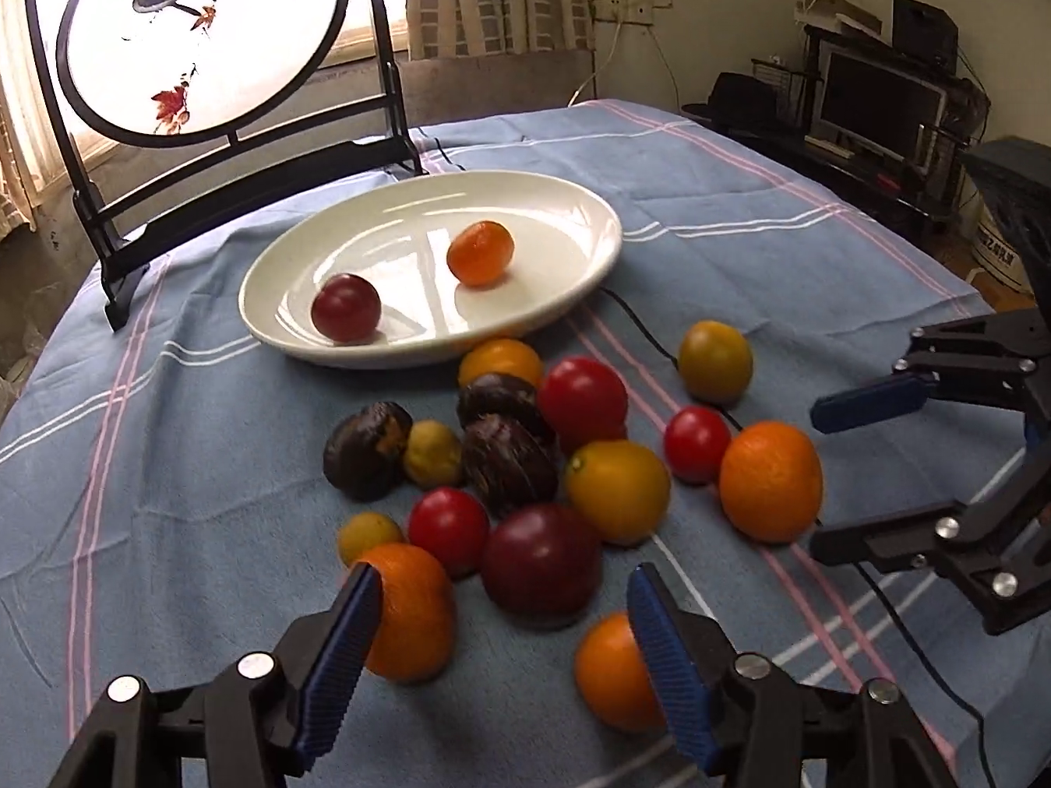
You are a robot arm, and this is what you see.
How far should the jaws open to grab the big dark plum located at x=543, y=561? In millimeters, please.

approximately 39 mm

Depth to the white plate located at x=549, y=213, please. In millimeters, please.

approximately 336 mm

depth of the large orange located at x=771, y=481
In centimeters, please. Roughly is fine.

approximately 15 cm

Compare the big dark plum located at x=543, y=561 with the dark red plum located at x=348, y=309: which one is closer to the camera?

the big dark plum

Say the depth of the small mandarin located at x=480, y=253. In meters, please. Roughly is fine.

approximately 0.26 m

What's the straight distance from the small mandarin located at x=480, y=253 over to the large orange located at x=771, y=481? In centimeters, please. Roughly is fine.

approximately 20 cm

